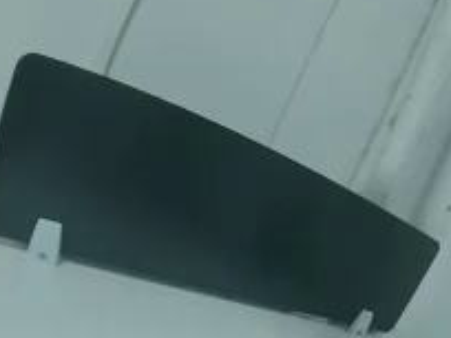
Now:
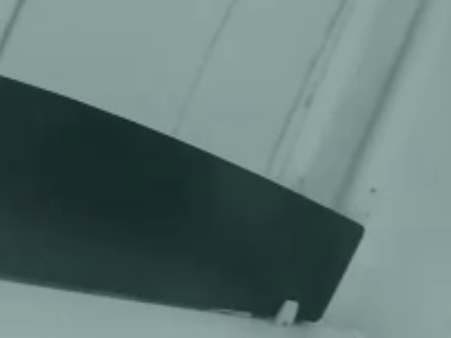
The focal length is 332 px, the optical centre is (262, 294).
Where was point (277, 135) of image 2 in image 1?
[362, 149]
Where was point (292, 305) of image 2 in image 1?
[368, 315]
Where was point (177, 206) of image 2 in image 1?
[275, 214]
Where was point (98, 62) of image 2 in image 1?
[203, 75]
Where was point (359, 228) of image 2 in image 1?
[435, 244]
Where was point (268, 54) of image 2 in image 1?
[357, 73]
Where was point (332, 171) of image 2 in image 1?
[412, 187]
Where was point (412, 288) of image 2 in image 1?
out of view
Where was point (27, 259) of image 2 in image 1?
[135, 253]
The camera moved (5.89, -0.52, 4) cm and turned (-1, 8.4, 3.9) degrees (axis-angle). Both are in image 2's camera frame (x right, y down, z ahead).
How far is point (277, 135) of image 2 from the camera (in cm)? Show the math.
Same point in image 1: (362, 149)
Lens distortion: too large to triangulate
Depth by eye: about 63.6 cm
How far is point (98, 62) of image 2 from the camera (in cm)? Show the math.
Same point in image 1: (203, 75)
Lens distortion: too large to triangulate
Depth by eye: about 41.5 cm
